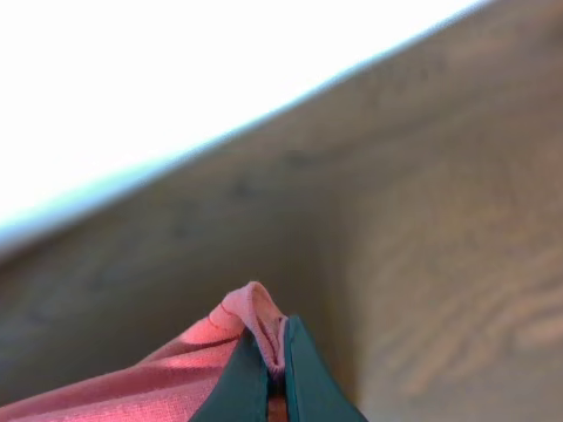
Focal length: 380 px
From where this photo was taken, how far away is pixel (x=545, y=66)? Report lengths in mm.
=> 405 millimetres
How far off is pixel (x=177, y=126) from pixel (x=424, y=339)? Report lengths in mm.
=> 346 millimetres
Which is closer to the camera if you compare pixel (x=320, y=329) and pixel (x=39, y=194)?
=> pixel (x=320, y=329)
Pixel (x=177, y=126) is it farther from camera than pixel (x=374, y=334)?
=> yes
